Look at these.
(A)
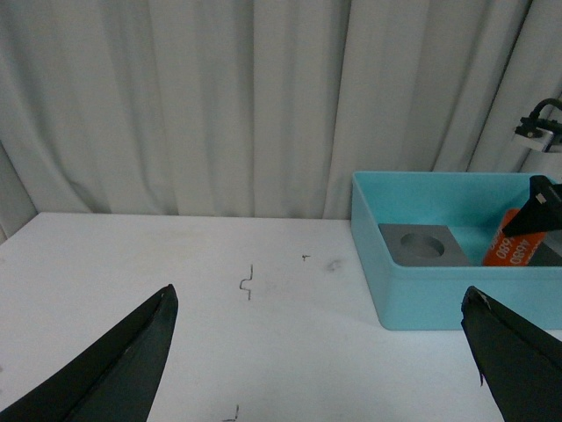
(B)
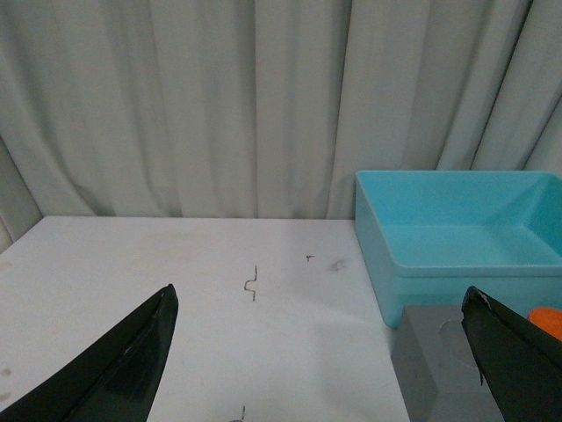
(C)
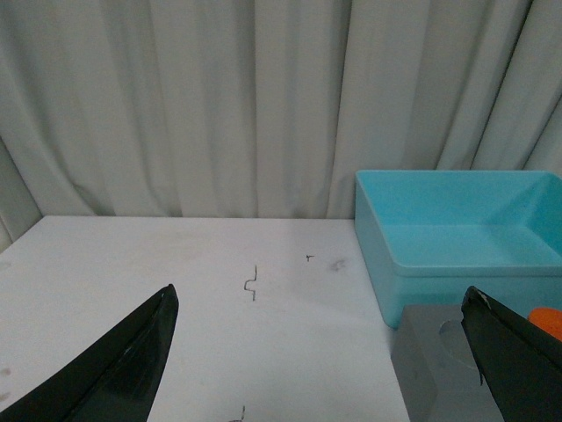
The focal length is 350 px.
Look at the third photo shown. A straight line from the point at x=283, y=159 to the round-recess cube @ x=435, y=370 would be 36 cm long.
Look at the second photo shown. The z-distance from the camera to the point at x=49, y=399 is 6 cm.
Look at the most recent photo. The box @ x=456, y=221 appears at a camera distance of 59 cm.
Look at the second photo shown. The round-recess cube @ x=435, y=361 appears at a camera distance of 29 cm.
